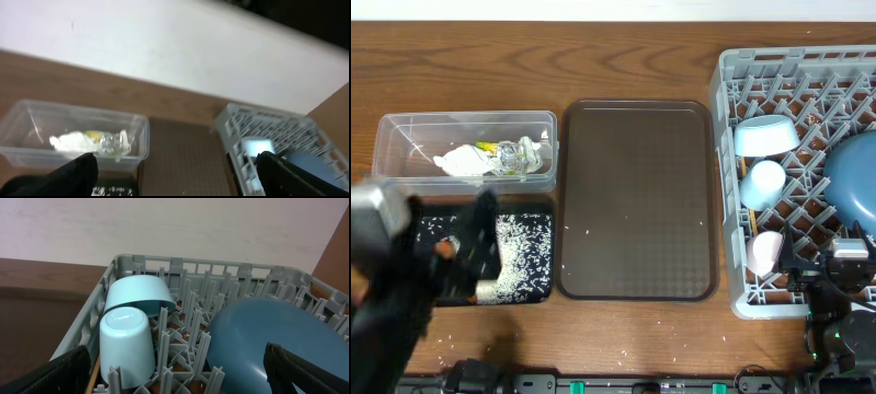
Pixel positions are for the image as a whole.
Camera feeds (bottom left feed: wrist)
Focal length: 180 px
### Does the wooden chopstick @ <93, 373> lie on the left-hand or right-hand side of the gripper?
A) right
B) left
B) left

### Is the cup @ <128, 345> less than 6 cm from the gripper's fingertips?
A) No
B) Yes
A) No

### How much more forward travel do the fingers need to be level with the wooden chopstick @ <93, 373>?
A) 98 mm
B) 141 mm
A) 98 mm

